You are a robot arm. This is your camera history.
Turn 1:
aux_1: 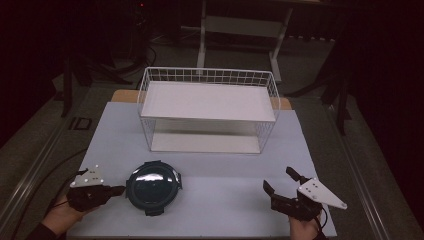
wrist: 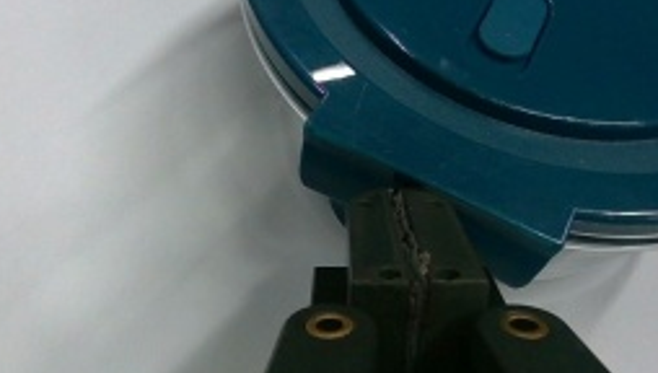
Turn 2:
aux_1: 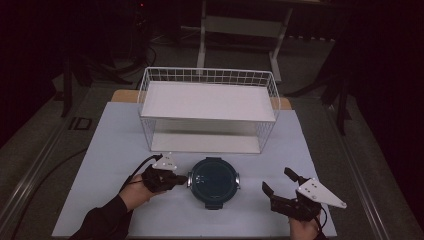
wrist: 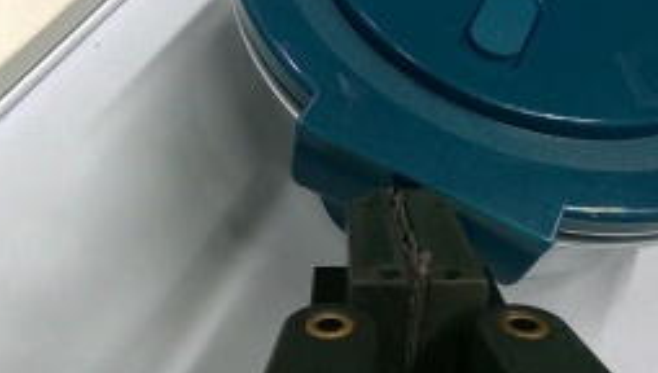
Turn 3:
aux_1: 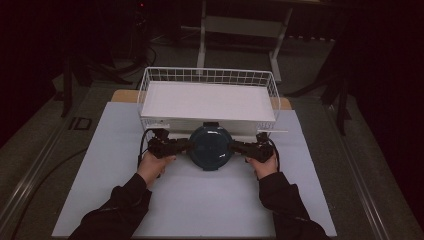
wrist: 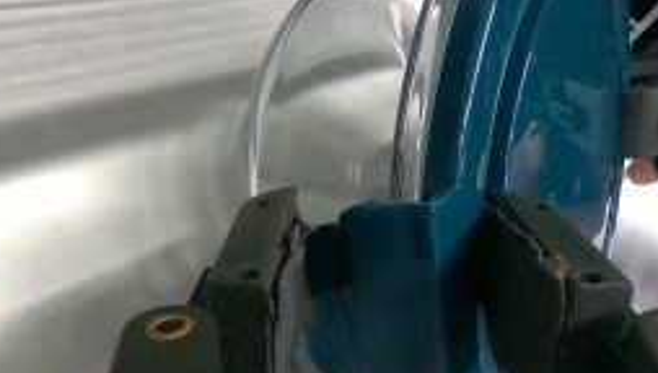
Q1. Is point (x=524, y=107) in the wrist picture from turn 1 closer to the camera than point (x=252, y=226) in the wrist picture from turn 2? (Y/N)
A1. Y

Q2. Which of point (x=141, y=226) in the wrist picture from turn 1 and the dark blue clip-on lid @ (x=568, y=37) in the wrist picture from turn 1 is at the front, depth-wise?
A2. The dark blue clip-on lid @ (x=568, y=37) in the wrist picture from turn 1

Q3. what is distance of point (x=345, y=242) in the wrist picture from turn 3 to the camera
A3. ~3.9 in

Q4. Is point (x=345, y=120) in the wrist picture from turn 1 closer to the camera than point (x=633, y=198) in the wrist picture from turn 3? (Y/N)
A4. Y

